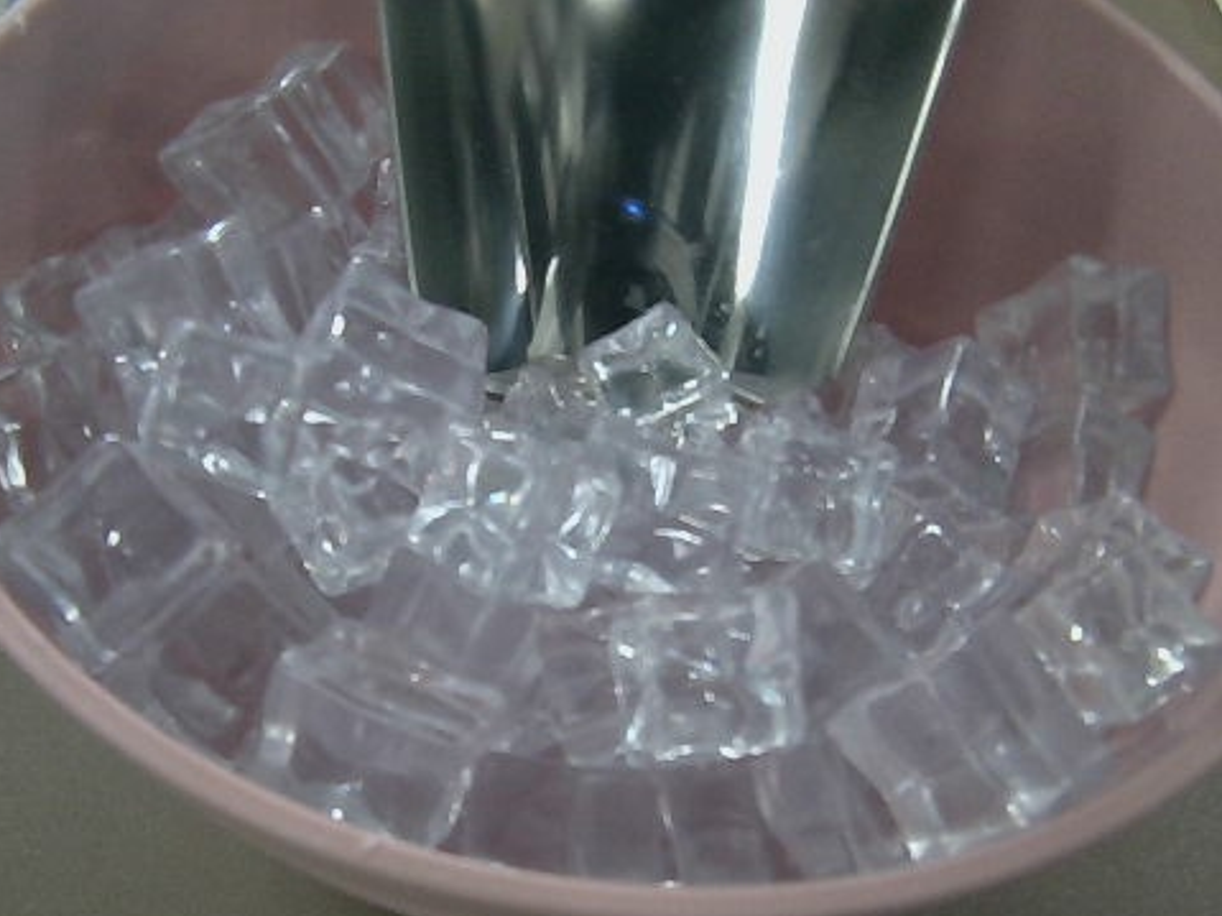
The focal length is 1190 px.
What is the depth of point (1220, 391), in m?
0.18
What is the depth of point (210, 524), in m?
0.17
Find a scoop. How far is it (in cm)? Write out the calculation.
Location: (613, 154)
Opposite edges: (404, 188), (904, 188)
Span in pixels = 904 - 404 = 500 px
Real span: about 7.8 cm
Depth = focal length * real span / span in pixels = 1190 * 7.8 / 500 = 18.6 cm
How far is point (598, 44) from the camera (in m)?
0.17
